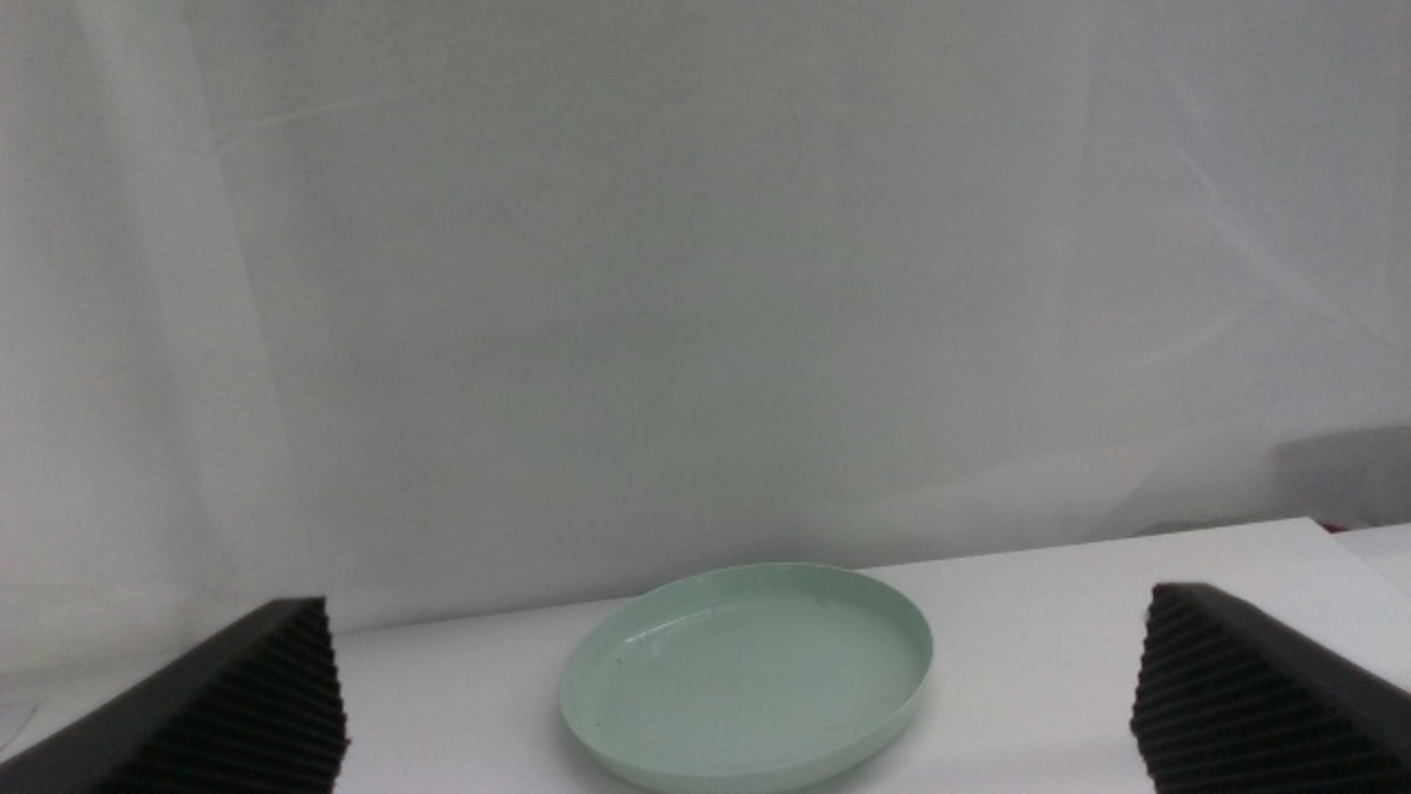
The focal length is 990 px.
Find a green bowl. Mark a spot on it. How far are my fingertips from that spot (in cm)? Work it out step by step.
Where the fingertips would meet: pixel (752, 671), depth: about 11.9 cm
Green bowl: pixel (750, 671), depth: about 51.4 cm
Ahead = object depth - fingertip depth = 51.4 - 11.9 = 39.5 cm
Right of the fingertips: about 2.4 cm
Down from the fingertips: about 10.7 cm
Straight-line distance = sqrt(ahead^2 + right^2 + down^2) = sqrt(39.5^2 + 2.4^2 + 10.7^2) = 41.0 cm
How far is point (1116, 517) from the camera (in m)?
0.644
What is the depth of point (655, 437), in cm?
60.3
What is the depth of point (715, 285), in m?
0.576
